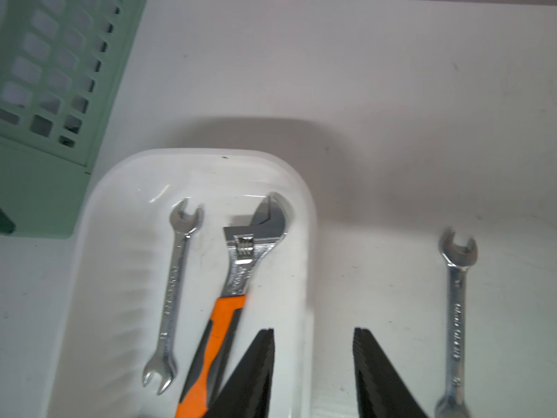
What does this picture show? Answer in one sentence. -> A gripper's two dark fingers are above a white surface, where a white tray holds two wrenches, another wrench lies to the right, and part of a green container shows at the top left.
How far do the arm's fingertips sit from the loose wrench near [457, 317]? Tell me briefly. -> Roughly 16.0 centimetres.
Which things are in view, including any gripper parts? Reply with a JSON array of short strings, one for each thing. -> ["white tray", "adjustable wrench with orange and black handle", "silver open-ended wrench in the tray", "silver wrench outside the tray", "green container with holes", "two black gripper fingers"]
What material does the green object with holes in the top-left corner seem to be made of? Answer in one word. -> Plastic
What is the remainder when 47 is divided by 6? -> The remainder is 5.
